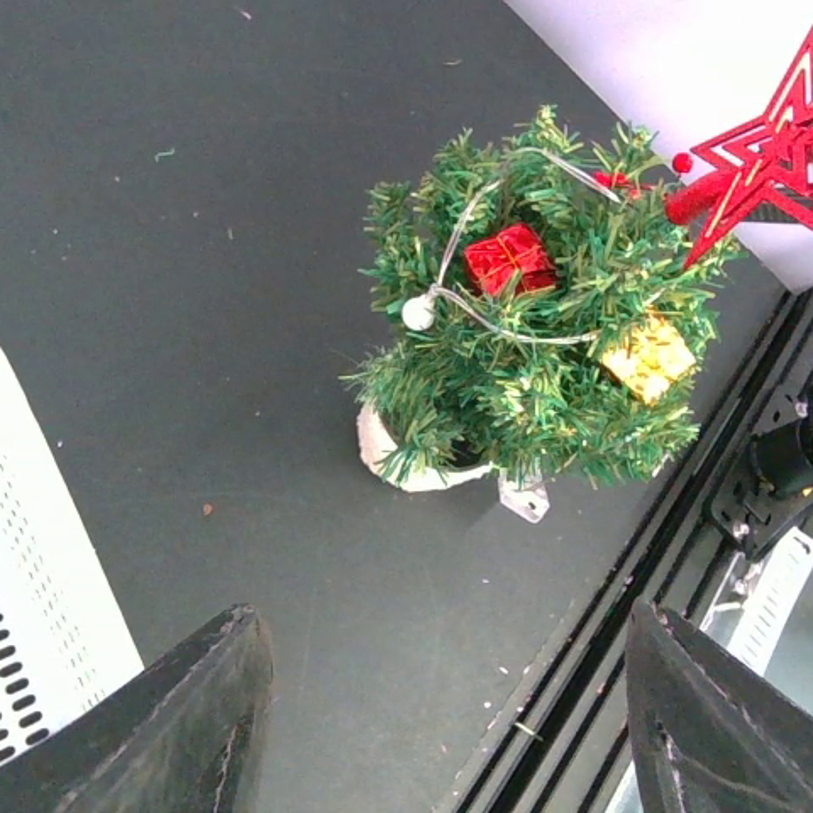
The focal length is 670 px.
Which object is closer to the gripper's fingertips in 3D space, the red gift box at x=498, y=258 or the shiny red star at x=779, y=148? the shiny red star
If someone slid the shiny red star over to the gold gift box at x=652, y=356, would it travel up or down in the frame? down
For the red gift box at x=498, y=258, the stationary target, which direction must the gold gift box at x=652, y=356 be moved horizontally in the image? left
